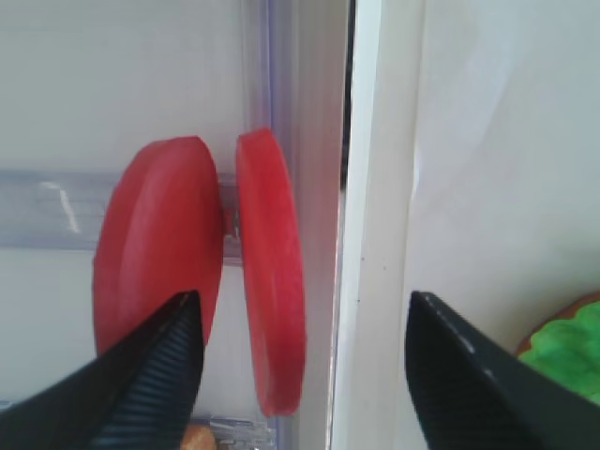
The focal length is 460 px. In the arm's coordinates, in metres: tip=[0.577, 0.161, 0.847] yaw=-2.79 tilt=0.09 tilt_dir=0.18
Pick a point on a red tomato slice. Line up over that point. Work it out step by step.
Red tomato slice: pixel (274, 280)
Where the gripper would land: (304, 310)
Offset right in the picture ~ -0.005 m
Offset up in the picture ~ 0.018 m
Picture right, in the arm's axes = (cos(yaw), sin(yaw)) = (cos(-2.79), sin(-2.79)) = (-0.939, -0.344)
Picture up, in the arm's axes = (-sin(yaw), cos(yaw)) = (0.344, -0.939)
Move = offset right * picture right + offset up * picture up = -0.005 * (-0.939, -0.344) + 0.018 * (0.344, -0.939) = (0.011, -0.015) m
Goal = tip + move = (0.577, 0.161) + (0.011, -0.015) = (0.588, 0.146) m
Length of the move = sqrt(0.011**2 + (-0.015)**2) = 0.019 m
Lined up to begin with (within 0.02 m)? 0.019 < 0.02, so yes
